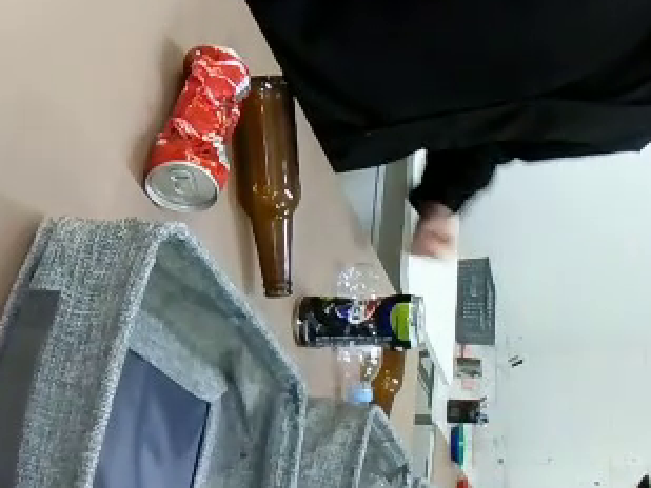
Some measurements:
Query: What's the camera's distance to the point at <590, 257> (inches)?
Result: ~137.7 in.
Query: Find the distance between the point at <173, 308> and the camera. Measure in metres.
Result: ~0.486 m.
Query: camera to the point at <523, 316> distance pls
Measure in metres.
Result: ~3.980 m.
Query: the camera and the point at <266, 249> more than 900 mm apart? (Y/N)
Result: N.
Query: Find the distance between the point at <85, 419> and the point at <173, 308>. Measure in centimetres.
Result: ~17.4 cm.
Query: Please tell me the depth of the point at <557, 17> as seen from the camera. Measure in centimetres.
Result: ~83.0 cm.
